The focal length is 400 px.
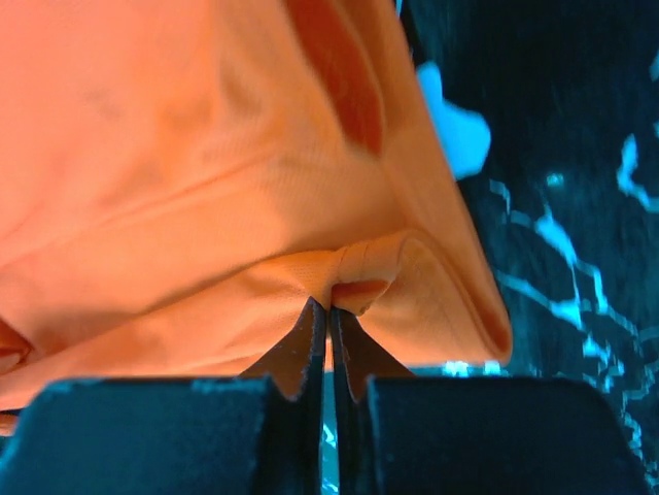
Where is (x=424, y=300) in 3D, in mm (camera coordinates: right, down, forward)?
(29, 16, 129)

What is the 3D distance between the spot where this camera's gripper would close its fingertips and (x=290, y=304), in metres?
0.014

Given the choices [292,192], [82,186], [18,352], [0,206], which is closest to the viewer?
[292,192]

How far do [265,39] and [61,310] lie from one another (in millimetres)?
203

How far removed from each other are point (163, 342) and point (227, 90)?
141 millimetres

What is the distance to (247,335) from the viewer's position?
0.174 meters

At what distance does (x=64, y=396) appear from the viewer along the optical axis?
0.032m

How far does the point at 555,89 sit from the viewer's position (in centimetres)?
8.6

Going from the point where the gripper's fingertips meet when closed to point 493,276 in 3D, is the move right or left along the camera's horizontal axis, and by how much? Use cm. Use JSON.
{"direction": "right", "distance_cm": 5.3}

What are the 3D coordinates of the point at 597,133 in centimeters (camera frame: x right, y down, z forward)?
(5.9, -2.6, 8.9)

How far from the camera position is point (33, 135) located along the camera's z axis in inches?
5.40

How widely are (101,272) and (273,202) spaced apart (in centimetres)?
10.9

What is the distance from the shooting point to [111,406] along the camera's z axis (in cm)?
3.2

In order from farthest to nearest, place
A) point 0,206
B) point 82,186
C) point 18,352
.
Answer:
1. point 18,352
2. point 0,206
3. point 82,186

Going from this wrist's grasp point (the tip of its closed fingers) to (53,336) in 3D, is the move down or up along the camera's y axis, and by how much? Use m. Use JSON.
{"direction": "down", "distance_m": 0.031}

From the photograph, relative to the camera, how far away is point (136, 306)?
0.196m

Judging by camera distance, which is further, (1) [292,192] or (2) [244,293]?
(2) [244,293]

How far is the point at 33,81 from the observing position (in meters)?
0.121

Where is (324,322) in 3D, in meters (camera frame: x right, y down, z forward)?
(-0.002, 0.020, 0.114)

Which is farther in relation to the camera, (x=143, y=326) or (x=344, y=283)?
(x=143, y=326)

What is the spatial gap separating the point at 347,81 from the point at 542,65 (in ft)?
0.138

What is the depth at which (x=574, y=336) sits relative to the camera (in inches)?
5.27

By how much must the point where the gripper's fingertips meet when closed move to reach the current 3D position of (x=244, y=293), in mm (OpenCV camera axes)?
(-33, -3, 9)

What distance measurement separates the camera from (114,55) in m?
0.106

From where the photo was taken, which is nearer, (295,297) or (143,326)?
(295,297)

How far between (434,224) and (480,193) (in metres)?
0.015

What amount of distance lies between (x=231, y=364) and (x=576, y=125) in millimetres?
167
